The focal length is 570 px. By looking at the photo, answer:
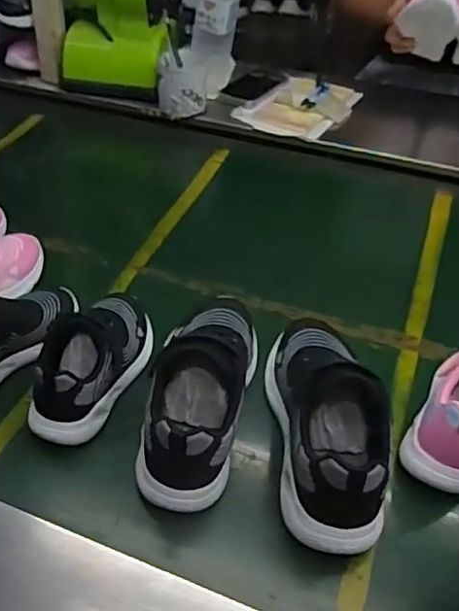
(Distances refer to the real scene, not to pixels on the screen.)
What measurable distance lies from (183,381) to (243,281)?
63.3 centimetres

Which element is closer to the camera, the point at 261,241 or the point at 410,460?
the point at 410,460

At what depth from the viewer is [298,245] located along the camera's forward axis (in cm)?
111.3

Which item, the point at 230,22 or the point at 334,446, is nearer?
the point at 334,446

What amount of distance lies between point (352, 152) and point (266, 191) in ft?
0.550

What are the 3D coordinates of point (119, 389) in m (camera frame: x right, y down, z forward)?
(-0.114, 0.088, 0.570)

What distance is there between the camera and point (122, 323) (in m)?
0.598

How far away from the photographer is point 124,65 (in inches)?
40.90

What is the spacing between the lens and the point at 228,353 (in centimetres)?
50.3

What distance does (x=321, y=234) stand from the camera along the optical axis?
1.106 metres

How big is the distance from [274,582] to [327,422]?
15.3 centimetres

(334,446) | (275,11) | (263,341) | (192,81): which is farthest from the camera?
(275,11)

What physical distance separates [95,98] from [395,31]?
0.502 m

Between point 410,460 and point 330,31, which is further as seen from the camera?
point 330,31

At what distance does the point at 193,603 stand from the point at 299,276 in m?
0.790

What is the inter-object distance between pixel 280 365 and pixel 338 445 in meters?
0.107

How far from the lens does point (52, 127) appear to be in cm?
107.5

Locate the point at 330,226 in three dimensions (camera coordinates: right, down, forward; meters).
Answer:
(0.175, -0.131, 1.101)

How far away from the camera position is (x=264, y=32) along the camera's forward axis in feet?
5.699

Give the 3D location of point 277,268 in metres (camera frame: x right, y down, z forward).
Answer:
(0.085, -0.060, 1.123)

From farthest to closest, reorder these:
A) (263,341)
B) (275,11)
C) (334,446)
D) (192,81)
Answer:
(275,11) > (192,81) > (263,341) > (334,446)

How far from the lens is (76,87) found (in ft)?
3.515

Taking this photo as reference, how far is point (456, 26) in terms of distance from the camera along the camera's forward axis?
96.1 cm
